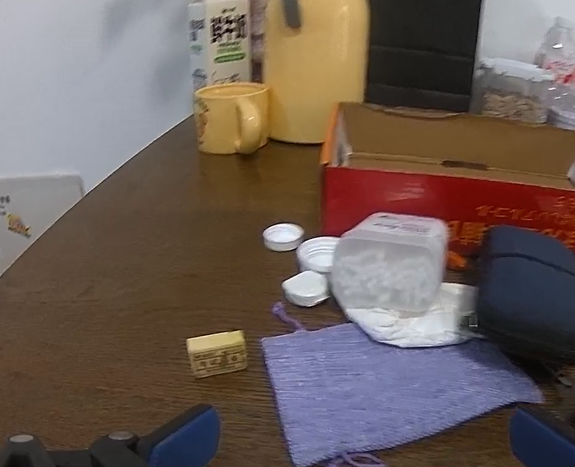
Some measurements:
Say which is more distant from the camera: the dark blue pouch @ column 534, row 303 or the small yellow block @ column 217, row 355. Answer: The small yellow block, by depth.
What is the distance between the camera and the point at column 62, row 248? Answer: The camera is 39.2 centimetres from the point at column 62, row 248.
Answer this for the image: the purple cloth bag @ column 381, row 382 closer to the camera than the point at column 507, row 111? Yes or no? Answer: yes
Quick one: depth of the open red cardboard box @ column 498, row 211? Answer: Depth: 32.6 centimetres.
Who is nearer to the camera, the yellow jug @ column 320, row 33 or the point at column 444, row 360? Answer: The point at column 444, row 360, I think.
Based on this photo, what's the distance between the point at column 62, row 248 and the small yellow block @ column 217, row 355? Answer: 23.5 centimetres or so.
